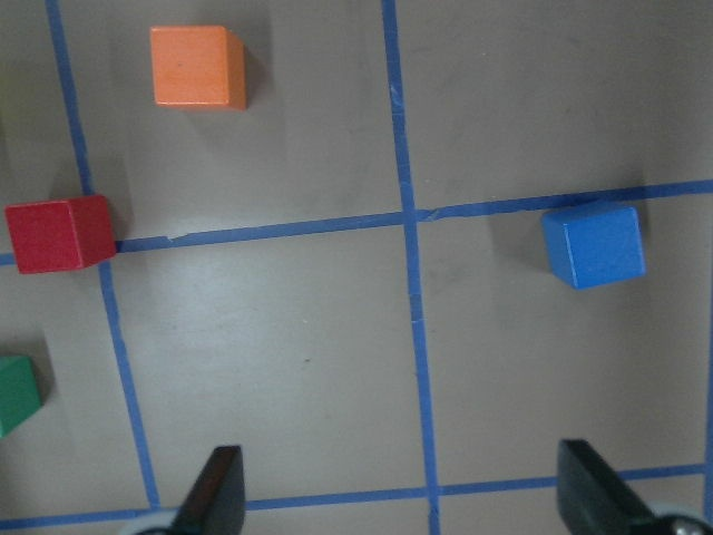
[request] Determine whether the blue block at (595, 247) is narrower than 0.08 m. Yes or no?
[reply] Yes.
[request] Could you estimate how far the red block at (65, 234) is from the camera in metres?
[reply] 0.358
